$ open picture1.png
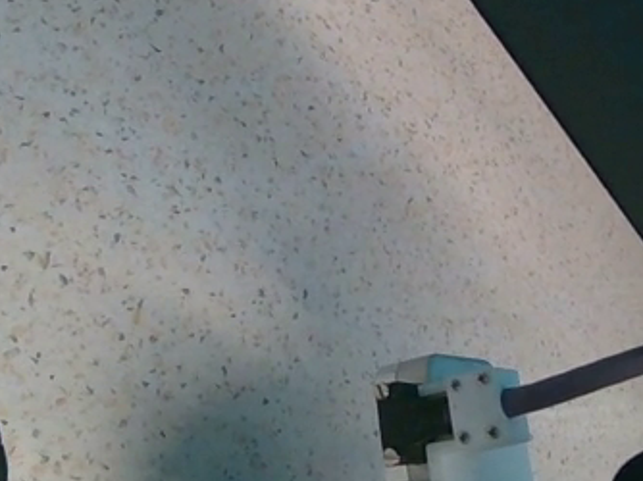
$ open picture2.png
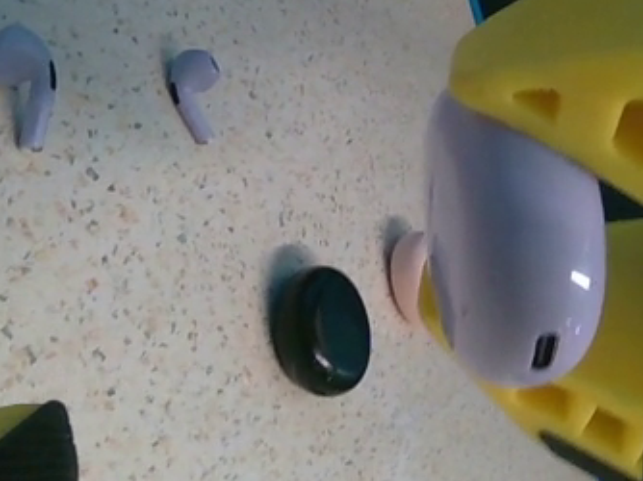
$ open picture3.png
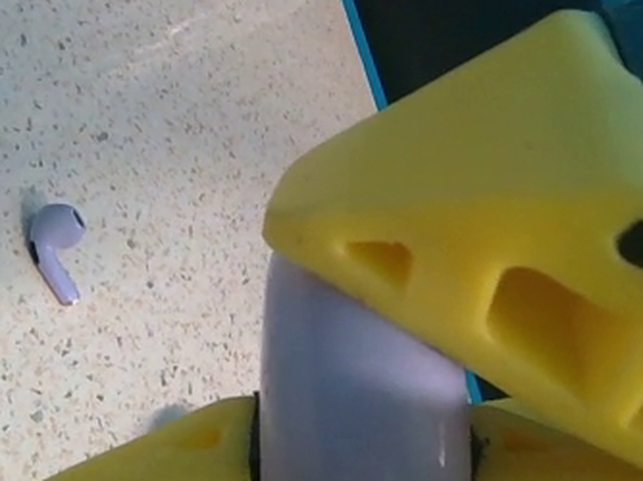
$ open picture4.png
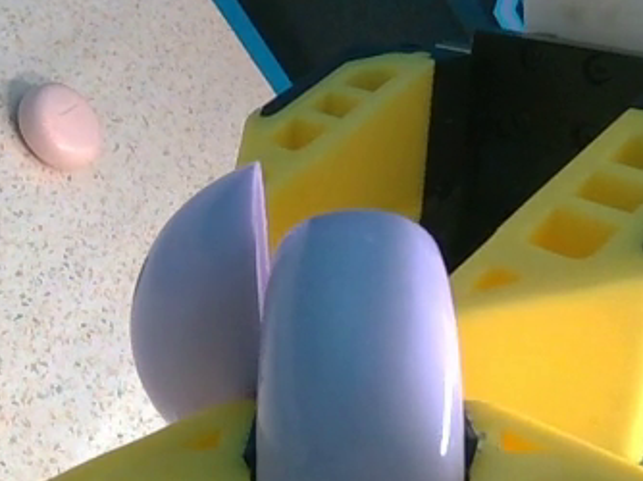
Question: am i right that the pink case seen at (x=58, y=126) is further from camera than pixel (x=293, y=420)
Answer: yes

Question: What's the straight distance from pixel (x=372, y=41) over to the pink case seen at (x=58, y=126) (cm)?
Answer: 38.7 centimetres

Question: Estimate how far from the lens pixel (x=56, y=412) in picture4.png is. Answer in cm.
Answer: 35.2 centimetres

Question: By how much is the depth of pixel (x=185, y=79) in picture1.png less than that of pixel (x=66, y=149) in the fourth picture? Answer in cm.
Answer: 8.6 centimetres

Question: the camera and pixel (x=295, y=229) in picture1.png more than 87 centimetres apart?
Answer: no

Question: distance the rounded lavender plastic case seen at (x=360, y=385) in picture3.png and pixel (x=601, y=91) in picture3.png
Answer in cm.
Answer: 3.3 centimetres

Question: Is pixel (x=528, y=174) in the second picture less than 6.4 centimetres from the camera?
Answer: no

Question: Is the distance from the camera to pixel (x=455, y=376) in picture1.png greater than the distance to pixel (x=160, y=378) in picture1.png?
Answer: no

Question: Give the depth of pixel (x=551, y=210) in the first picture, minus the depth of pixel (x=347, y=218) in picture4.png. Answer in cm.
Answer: 47.0 centimetres

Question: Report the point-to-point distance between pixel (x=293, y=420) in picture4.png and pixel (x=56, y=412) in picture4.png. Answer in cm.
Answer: 31.3 centimetres

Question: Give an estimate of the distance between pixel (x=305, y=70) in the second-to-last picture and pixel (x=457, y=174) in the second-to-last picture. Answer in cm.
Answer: 48.5 centimetres

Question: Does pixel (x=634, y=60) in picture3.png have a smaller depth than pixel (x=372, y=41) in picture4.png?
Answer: yes

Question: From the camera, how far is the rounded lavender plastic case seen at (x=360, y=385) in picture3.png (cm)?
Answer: 6.9 centimetres

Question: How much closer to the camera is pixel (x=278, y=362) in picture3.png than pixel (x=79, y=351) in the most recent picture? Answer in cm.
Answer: 30.3 centimetres

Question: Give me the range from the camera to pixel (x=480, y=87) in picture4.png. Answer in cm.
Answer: 17.7 centimetres

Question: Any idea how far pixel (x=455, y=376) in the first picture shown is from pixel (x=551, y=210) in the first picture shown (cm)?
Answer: 36.7 centimetres

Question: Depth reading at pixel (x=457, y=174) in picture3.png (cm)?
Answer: 6.0 centimetres

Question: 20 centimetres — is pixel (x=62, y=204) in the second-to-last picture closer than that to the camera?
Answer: no

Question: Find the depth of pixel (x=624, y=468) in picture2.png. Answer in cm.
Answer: 13.2 centimetres

